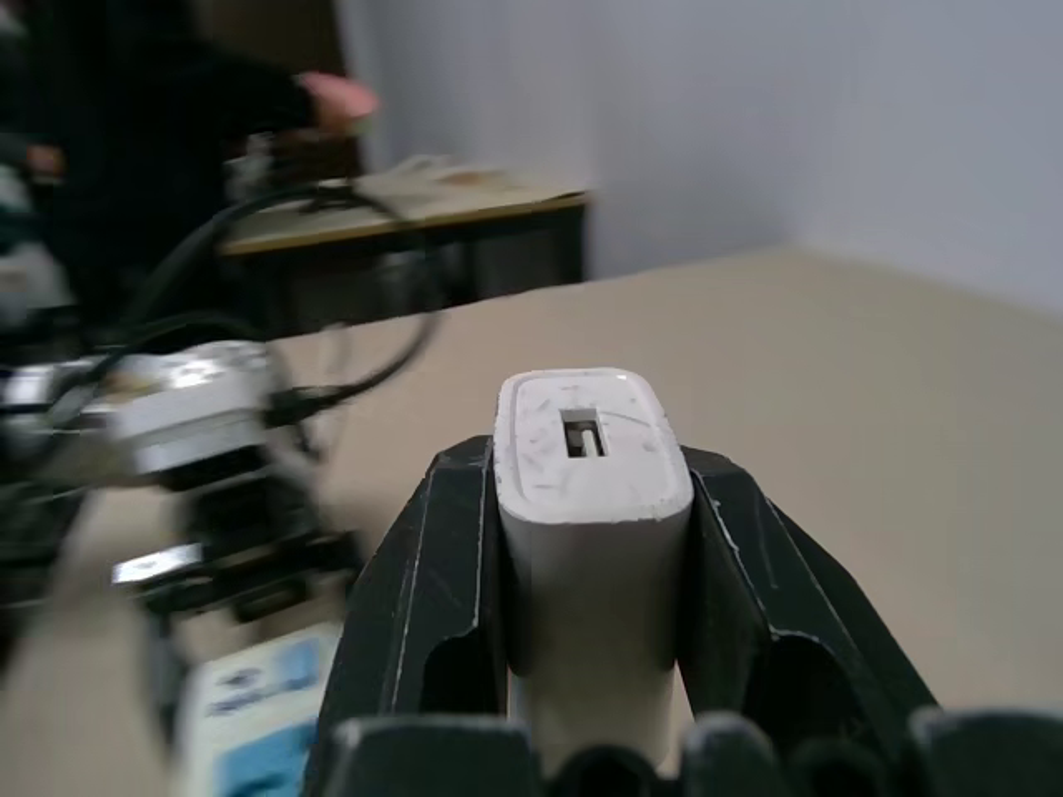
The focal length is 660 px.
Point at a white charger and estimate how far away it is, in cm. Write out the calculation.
Pixel: (595, 493)
Opposite edges: (516, 573), (680, 562)
Size in the image = sqrt((680 - 516)**2 + (573 - 562)**2) = 164 px
True size ~ 1.8 cm
Depth = focal length * true size / size in the image = 660 * 1.8 / 164 = 7.2 cm
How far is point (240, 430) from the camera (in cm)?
24.3
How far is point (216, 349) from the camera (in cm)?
26.4
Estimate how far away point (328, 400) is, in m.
0.27
